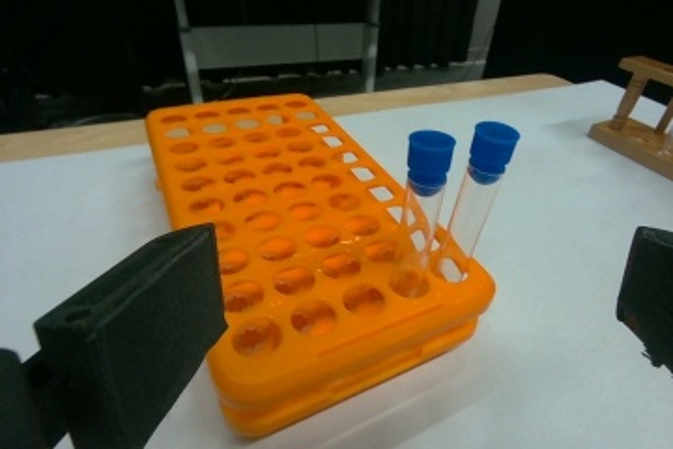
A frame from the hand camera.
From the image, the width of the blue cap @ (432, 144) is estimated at 0.014 m.
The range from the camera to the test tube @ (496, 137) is 0.144 m.
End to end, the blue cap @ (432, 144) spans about 0.023 m.
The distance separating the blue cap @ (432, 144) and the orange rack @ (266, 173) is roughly 0.136 m.
